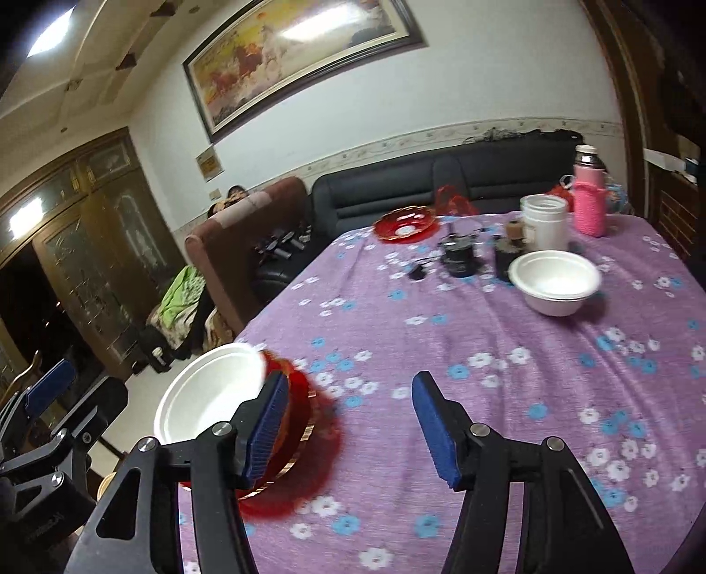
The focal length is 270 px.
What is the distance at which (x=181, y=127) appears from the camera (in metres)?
1.854

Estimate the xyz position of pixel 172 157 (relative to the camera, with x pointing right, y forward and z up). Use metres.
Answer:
(-1.873, 2.116, 1.564)

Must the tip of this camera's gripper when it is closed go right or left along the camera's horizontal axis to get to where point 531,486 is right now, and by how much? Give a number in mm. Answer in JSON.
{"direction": "right", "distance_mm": 52}

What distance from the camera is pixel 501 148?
1.105 meters

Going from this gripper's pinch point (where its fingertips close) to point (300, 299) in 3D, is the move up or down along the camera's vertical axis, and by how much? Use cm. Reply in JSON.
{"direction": "up", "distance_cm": 4.6}

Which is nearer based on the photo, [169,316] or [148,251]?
[169,316]

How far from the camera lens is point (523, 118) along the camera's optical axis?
1.045 m

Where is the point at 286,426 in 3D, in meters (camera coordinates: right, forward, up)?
(-0.058, 0.230, -0.113)

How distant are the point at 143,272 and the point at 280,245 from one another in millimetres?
2187

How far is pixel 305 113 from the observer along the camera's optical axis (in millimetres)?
1525

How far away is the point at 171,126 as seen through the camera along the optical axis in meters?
1.870

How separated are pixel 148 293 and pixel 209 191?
4.540 ft

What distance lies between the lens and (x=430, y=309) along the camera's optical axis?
0.392m

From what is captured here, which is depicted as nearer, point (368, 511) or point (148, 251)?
point (368, 511)

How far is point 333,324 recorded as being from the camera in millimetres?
440

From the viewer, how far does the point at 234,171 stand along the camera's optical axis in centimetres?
201.4

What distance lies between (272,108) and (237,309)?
1474mm

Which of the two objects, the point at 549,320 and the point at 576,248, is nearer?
the point at 549,320

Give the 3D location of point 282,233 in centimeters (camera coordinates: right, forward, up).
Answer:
(-40.1, 156.0, 42.8)

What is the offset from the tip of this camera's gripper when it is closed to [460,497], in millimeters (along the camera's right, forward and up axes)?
(93, 42, -127)

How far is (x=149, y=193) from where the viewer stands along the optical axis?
7.909ft

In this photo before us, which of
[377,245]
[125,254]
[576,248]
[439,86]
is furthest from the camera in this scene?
[125,254]

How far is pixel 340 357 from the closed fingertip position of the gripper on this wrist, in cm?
24.5

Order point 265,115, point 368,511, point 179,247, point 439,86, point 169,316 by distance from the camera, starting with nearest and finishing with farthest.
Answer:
point 368,511 → point 439,86 → point 265,115 → point 169,316 → point 179,247

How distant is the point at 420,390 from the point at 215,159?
2.627 meters

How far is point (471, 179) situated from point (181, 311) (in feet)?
7.155
